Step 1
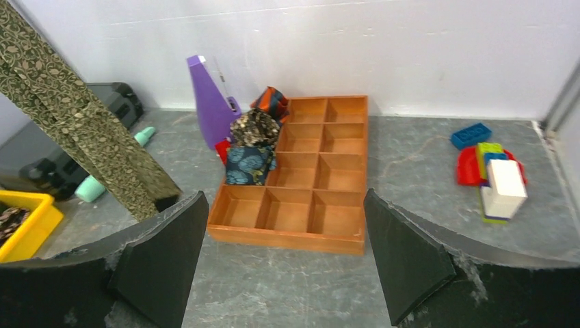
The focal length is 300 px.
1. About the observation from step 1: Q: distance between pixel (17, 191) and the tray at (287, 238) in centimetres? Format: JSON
{"estimate_cm": 64.2}
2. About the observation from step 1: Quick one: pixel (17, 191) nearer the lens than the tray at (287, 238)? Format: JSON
{"estimate": false}
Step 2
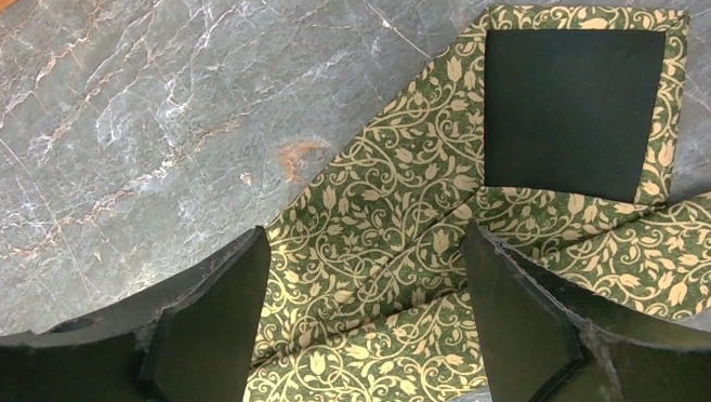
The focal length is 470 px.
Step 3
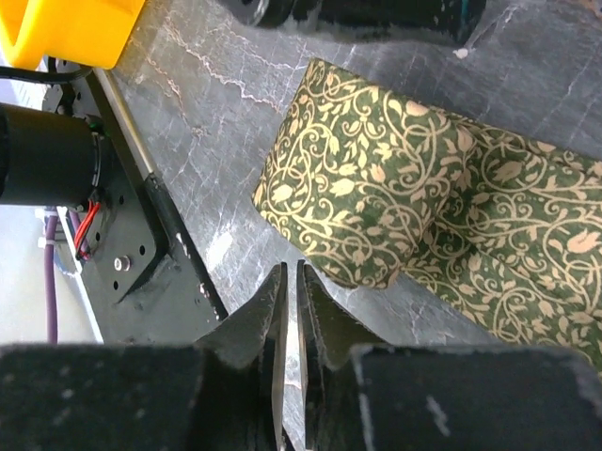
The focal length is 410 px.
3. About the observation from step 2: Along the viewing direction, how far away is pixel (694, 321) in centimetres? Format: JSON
{"estimate_cm": 14.0}
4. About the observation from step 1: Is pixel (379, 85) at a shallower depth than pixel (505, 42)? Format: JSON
{"estimate": false}
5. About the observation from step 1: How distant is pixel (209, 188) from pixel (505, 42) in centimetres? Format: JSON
{"estimate_cm": 60.7}
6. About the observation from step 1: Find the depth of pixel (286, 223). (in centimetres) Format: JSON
{"estimate_cm": 51.9}
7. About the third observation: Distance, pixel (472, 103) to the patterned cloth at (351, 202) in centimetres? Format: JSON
{"estimate_cm": 6.5}
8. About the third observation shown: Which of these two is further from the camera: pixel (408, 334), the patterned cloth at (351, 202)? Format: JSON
{"estimate": "pixel (408, 334)"}
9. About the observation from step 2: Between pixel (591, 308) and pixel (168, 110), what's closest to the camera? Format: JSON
{"estimate": "pixel (591, 308)"}
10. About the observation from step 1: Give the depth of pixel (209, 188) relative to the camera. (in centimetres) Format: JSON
{"estimate_cm": 61.2}
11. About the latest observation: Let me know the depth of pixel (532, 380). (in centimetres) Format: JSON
{"estimate_cm": 3.2}
